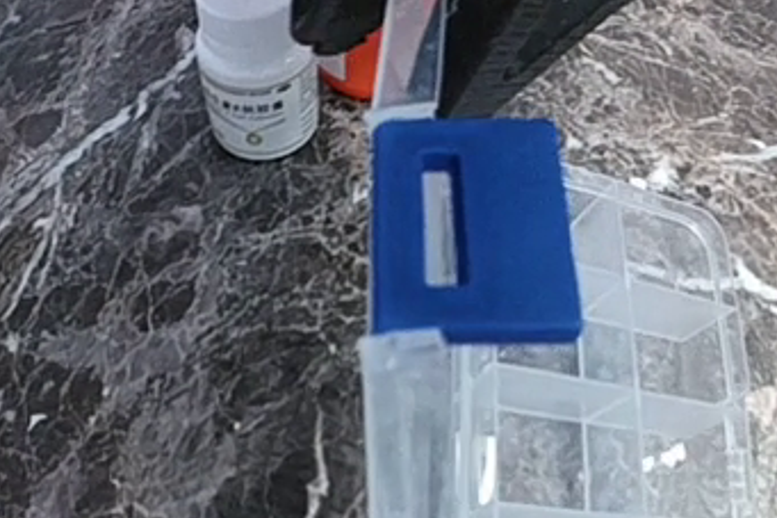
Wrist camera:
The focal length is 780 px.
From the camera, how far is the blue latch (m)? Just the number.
0.076

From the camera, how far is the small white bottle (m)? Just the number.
0.194

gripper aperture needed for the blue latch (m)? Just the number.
0.019

